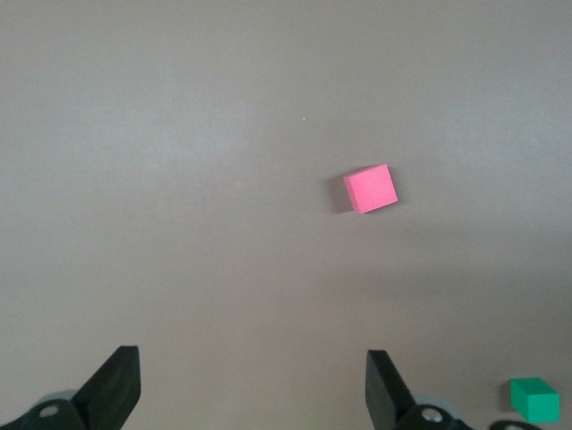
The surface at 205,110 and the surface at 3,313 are 51.7 centimeters apart.
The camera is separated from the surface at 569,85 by 61.8 centimeters.
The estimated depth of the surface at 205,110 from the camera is 63.4 centimeters.
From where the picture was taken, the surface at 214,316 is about 67.0 centimeters away.
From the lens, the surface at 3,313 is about 67.7 centimeters away.
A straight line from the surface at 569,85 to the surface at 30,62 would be 87.2 centimeters long.
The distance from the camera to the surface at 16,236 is 66.2 centimeters.
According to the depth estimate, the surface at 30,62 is 63.1 centimeters from the camera.
